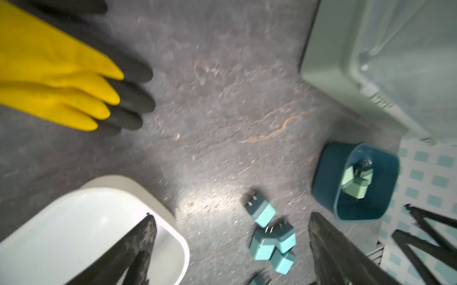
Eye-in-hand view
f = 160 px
### How far ahead of the fingertips, along the gripper's axis, is the dark teal plastic tray located at <341, 155>, in inches? Use a full sentence.
Measured along the approach axis, the fingertips are short of the dark teal plastic tray located at <341, 155> by 8.5 inches.

### How far ahead of the fingertips, along the gripper's axis, is the yellow glove located at <54, 85>, in inches? Use a full sentence.
Measured along the approach axis, the fingertips are short of the yellow glove located at <54, 85> by 3.9 inches.

### how to center the jaws on the yellow glove located at <54, 85>? left or right, up or down, how much
[inches] Use a full sentence.
The planar move that aligns the end effector with the yellow glove located at <54, 85> is 6.8 inches to the left and 2.4 inches up.

### How far does the dark teal plastic tray located at <341, 155> sit to either side of the jaws, in inches? Use a full sentence.
The side-to-side move that centers the gripper on the dark teal plastic tray located at <341, 155> is 9.0 inches to the right.

